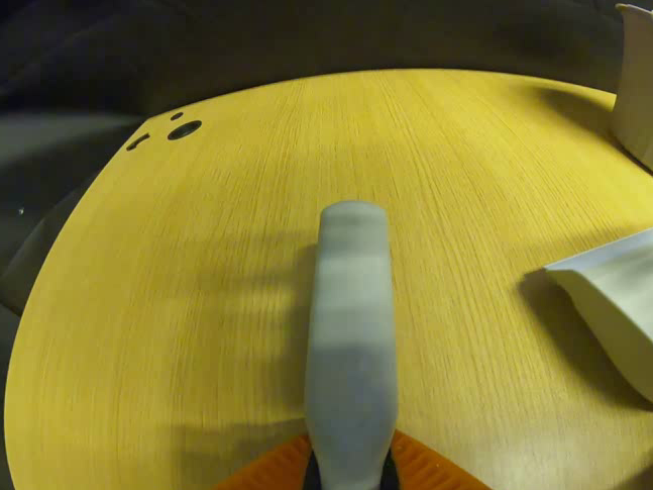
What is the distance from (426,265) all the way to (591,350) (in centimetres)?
13.8

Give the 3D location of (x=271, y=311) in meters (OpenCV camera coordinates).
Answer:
(-0.037, 0.050, 0.212)

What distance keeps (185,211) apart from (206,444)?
0.793 feet

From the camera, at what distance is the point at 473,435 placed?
13.4 centimetres

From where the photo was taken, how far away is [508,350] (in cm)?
16.4

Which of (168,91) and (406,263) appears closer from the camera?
(406,263)

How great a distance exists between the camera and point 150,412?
17.1cm

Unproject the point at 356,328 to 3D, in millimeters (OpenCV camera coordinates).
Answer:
(12, 37, 120)

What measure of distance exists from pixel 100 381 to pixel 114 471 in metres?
0.08

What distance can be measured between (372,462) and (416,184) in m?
0.24

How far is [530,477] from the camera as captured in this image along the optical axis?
0.11 meters

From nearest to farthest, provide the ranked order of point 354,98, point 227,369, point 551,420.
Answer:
point 551,420, point 227,369, point 354,98

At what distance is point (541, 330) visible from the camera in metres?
0.17

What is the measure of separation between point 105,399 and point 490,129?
483mm

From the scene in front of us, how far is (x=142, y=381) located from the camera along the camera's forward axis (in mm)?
188

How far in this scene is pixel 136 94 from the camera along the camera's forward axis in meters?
0.47

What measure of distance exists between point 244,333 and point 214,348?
25 mm

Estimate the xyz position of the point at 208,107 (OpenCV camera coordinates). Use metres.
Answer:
(-0.208, -0.281, 0.500)

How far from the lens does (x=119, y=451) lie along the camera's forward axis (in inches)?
5.94

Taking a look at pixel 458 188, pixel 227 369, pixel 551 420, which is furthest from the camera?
pixel 458 188

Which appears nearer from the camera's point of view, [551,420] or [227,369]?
[551,420]

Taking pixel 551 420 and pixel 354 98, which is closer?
pixel 551 420

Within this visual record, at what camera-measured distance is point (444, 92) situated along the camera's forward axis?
40.1cm
